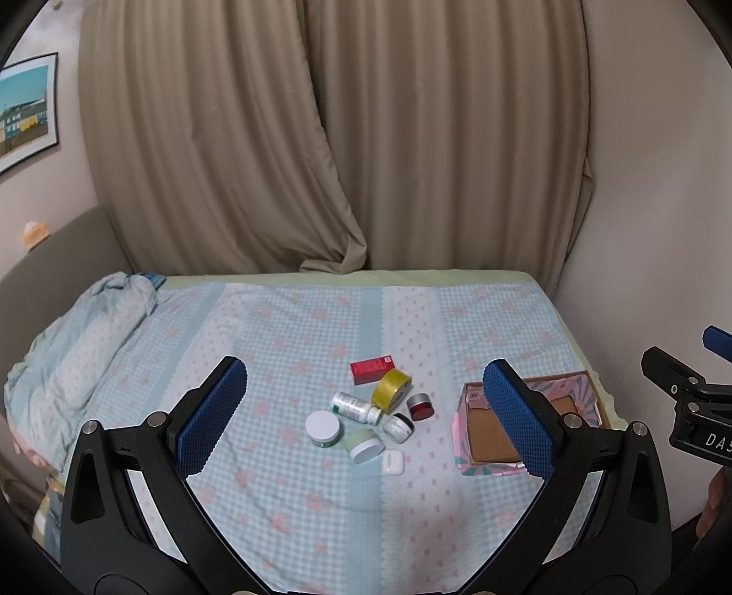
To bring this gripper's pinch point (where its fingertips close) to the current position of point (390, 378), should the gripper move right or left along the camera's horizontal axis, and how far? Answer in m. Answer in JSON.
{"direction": "right", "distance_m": 0.050}

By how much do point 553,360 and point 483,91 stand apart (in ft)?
2.797

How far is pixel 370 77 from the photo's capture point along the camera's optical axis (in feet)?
2.315

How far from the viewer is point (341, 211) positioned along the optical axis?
0.886 metres

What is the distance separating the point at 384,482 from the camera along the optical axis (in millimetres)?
469

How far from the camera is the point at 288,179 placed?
2.823ft

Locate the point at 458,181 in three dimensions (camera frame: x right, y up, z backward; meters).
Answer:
(0.312, 0.345, -0.902)

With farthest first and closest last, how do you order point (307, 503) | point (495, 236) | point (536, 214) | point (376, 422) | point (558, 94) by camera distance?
point (495, 236) → point (536, 214) → point (558, 94) → point (376, 422) → point (307, 503)

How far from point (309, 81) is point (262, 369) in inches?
32.44

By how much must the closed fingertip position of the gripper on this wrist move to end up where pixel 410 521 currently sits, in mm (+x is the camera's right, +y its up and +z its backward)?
(81, -421, -262)

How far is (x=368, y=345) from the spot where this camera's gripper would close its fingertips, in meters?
0.660

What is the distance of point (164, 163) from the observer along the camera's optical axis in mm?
815

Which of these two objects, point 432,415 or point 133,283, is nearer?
point 432,415

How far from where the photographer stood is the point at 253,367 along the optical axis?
71.8 cm

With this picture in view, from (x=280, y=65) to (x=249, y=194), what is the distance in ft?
1.528

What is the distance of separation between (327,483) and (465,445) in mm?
287

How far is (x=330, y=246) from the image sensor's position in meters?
0.997

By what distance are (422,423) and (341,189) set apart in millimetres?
701

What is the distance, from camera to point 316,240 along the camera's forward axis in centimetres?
99.9

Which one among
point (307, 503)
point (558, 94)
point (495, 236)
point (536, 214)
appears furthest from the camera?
point (495, 236)

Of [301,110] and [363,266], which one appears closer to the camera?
[301,110]

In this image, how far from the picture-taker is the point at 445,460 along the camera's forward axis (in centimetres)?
49.6

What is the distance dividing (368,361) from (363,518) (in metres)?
0.383

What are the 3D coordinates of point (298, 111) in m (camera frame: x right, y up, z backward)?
(-0.204, 0.503, -0.711)

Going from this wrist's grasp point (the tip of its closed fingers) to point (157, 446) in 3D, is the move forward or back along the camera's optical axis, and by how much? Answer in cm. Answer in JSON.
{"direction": "back", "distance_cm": 7.8}

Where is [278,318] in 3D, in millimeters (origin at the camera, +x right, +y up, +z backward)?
(-284, -116, -869)

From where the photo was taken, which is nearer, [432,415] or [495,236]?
[432,415]
